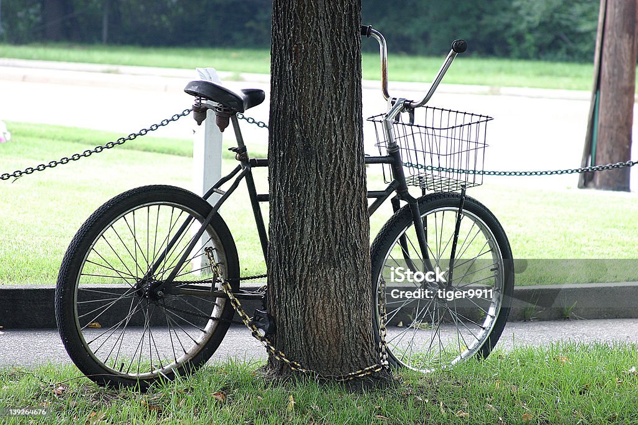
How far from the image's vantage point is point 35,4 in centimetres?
5091

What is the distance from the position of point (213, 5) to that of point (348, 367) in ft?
154

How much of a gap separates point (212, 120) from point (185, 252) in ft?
9.57

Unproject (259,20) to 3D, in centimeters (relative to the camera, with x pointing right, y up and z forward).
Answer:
(-204, 658, 5122)

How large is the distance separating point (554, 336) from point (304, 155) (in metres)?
3.20

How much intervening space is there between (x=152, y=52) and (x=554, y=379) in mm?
38698

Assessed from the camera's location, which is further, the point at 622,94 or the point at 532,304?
the point at 622,94

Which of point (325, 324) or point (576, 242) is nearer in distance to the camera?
point (325, 324)

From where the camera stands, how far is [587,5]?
46187 millimetres

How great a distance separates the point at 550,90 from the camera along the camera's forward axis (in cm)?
3194

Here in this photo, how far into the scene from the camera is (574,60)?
45.0 m

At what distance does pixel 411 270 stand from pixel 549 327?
200cm

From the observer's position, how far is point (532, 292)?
30.0 ft

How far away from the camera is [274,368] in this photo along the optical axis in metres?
6.27

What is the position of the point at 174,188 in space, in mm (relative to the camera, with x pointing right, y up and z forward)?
(-604, 99, 6223)

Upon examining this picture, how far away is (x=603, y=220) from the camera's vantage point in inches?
494

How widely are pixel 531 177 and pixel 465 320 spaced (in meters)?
8.99

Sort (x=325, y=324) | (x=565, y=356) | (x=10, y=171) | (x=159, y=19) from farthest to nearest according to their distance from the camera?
1. (x=159, y=19)
2. (x=10, y=171)
3. (x=565, y=356)
4. (x=325, y=324)

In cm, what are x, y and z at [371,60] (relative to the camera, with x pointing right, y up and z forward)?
(148, 435, 4256)

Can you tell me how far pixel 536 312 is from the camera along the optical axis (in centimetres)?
916

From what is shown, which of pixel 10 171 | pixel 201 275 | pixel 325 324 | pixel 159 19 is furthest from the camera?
pixel 159 19

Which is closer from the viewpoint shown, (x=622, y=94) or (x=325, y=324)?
(x=325, y=324)

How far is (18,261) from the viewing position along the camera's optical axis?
8961 millimetres
